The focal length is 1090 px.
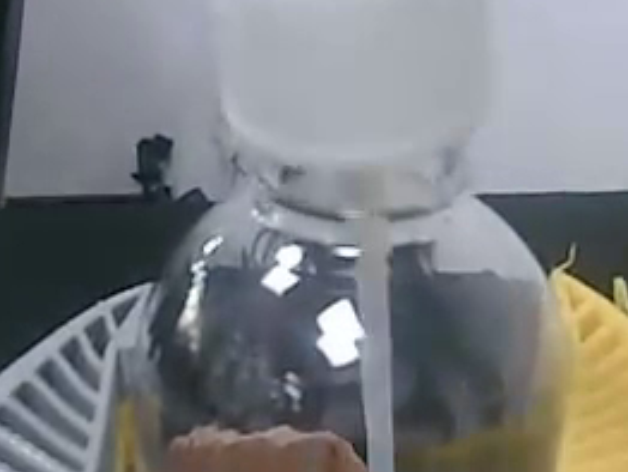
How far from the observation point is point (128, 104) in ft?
6.723

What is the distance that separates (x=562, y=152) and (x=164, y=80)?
112.1cm

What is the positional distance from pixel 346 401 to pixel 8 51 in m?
1.977

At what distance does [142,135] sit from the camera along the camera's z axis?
81.97 inches

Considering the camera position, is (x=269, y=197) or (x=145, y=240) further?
(x=145, y=240)

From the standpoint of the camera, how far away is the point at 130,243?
47.9 centimetres

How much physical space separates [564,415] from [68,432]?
1.79 inches

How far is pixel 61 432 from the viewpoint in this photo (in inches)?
4.01

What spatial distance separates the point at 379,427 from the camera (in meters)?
0.097

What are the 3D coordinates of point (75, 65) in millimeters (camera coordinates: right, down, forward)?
(-445, -317, 2012)

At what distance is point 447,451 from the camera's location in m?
0.098

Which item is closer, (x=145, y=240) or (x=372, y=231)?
(x=372, y=231)

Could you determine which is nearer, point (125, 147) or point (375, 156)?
point (375, 156)

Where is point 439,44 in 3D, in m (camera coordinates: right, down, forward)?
(0.010, -0.016, 0.088)

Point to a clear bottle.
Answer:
(346, 341)

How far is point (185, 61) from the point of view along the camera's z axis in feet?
6.584

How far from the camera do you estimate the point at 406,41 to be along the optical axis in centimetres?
8.6
